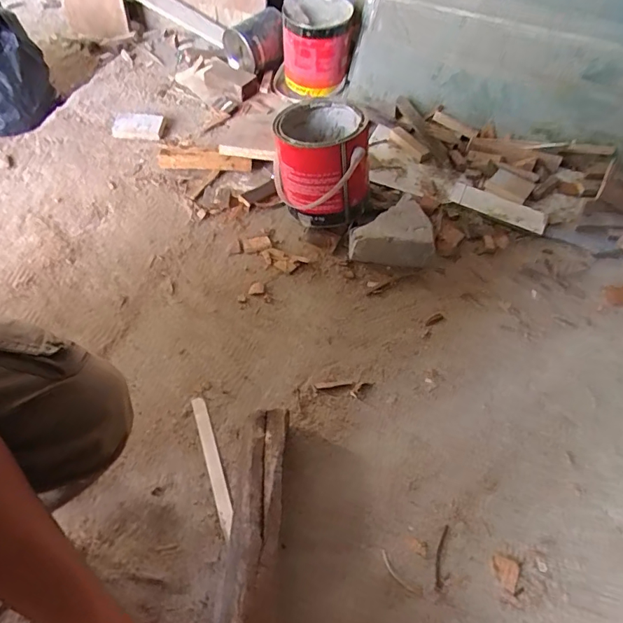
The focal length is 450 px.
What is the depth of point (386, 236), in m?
0.743
